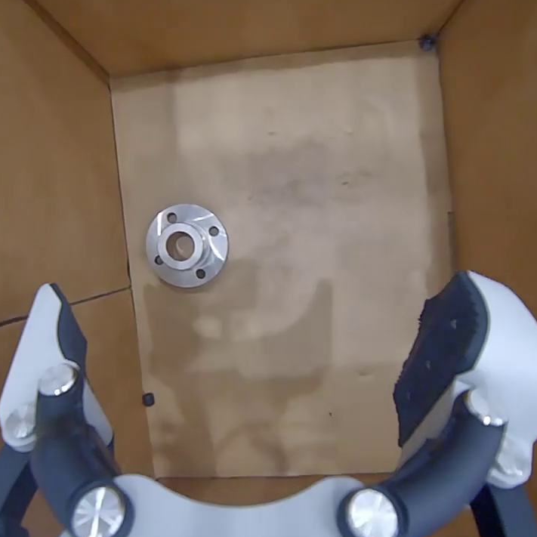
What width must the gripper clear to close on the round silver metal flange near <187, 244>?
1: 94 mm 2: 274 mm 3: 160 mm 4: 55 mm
4
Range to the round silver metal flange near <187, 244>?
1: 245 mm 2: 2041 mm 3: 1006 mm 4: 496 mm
1
